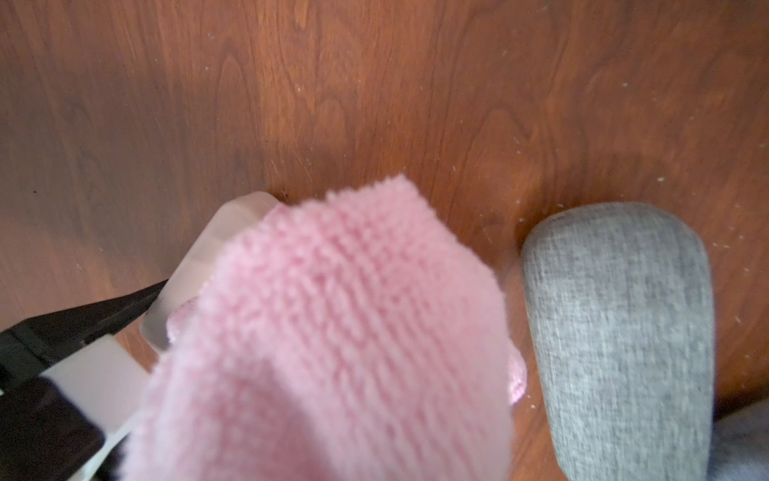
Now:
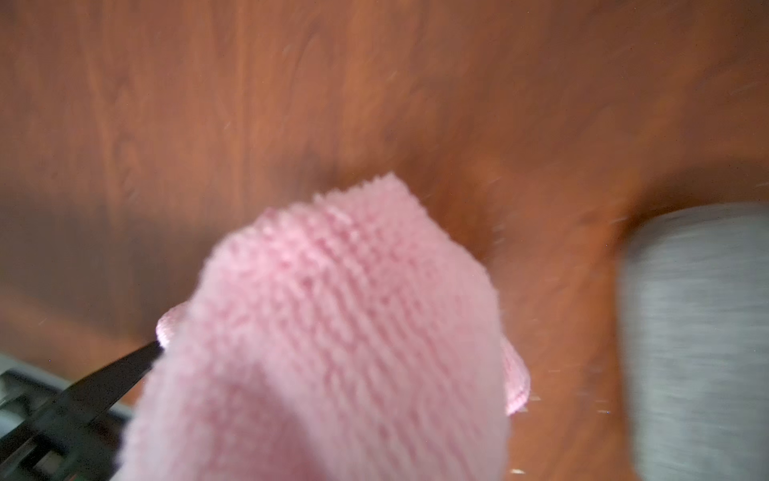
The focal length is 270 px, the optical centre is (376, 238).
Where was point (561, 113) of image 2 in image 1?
[457, 116]
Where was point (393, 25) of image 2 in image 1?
[294, 38]
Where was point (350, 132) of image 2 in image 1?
[269, 141]
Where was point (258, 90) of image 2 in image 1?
[185, 105]
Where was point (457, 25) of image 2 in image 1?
[351, 34]
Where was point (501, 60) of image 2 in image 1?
[395, 67]
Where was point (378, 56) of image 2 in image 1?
[284, 68]
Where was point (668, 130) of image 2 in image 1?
[559, 129]
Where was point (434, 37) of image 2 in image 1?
[332, 48]
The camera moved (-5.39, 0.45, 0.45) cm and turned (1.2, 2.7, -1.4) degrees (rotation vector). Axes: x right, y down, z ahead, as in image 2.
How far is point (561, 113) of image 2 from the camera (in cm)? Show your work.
In image 1: (457, 116)
Lens distortion: small, but non-square pixels can throw off triangulation
Estimated depth ≈ 12.8 cm
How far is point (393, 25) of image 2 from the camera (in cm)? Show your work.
In image 1: (294, 38)
Lens distortion: small, but non-square pixels can throw off triangulation
Estimated depth ≈ 13.2 cm
